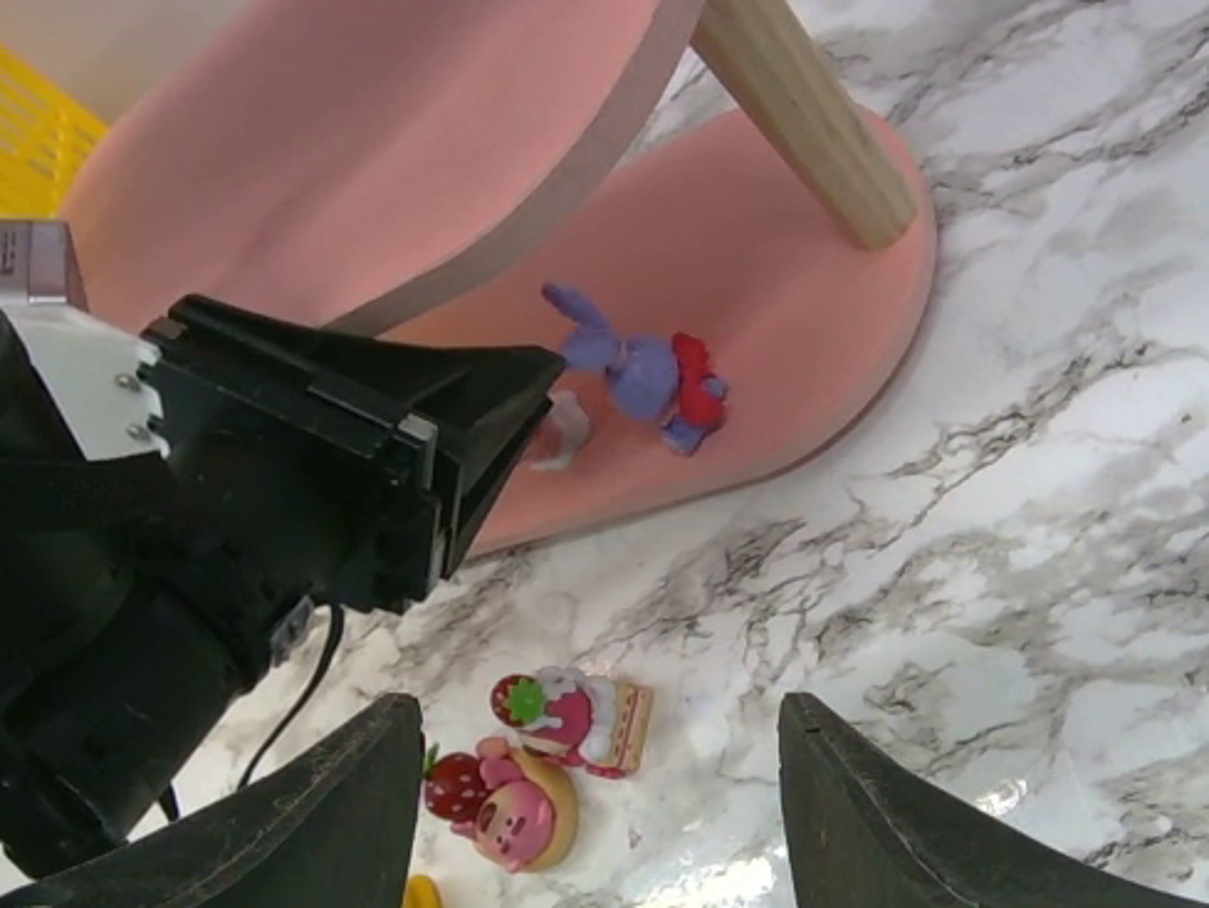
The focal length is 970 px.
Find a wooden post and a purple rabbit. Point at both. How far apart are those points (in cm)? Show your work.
Wooden post: pixel (755, 43), depth ≈ 28.6 cm
Purple rabbit: pixel (666, 384), depth ≈ 38.6 cm
Gap across the image ≈ 8.4 cm
Depth gap = 38.6 - 28.6 = 10.0 cm
Straight-line distance = sqrt(gap across the image^2 + depth gap^2) = sqrt(8.4^2 + 10.0^2) = 13.1 cm
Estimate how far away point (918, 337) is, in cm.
39.4
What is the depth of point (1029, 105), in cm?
38.8
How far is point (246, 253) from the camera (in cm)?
34.0
